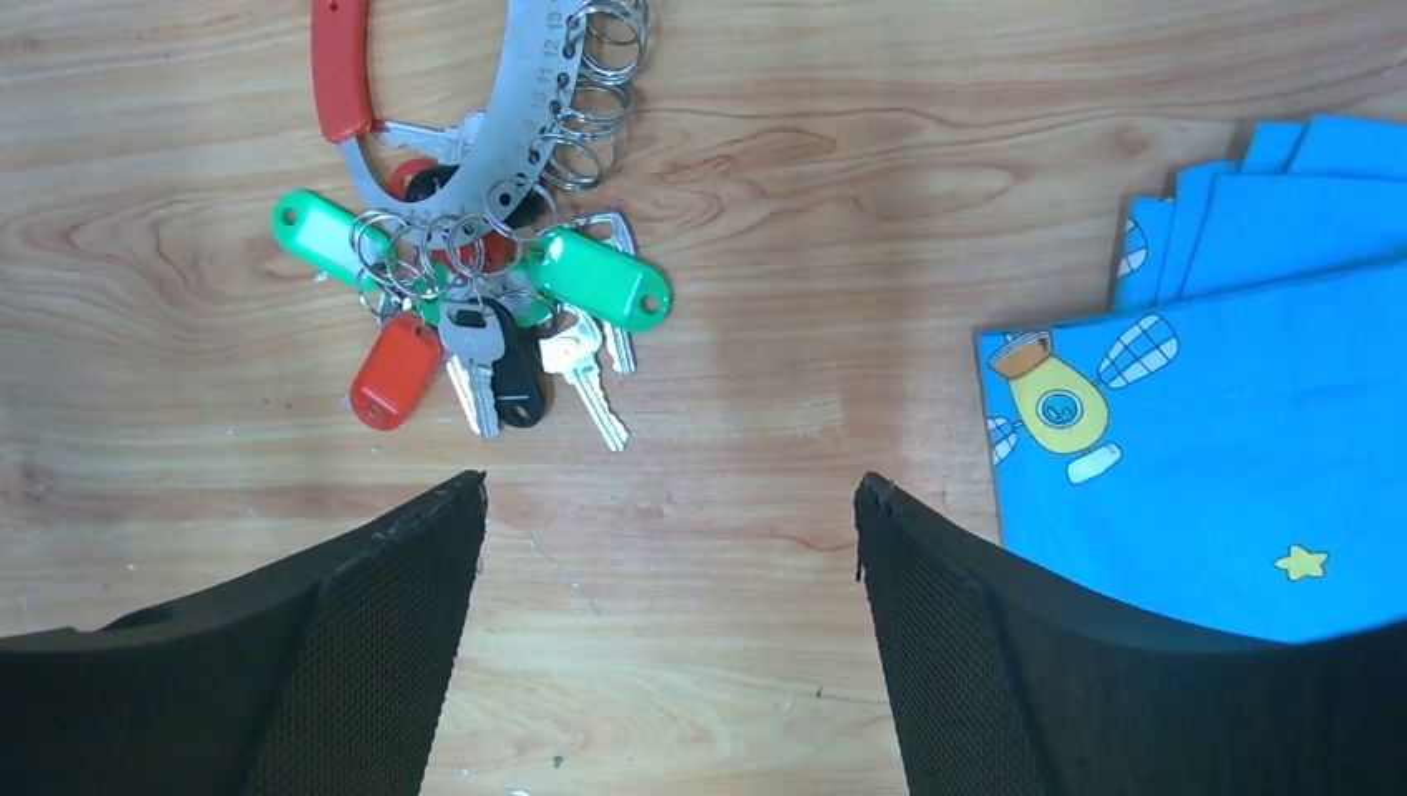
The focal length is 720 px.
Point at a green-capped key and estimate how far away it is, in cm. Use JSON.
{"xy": [573, 266], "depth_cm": 22.5}
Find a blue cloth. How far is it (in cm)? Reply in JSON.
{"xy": [1198, 490], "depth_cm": 20.0}
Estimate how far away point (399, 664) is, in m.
0.106
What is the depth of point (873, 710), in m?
0.251
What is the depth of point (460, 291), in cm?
23.1
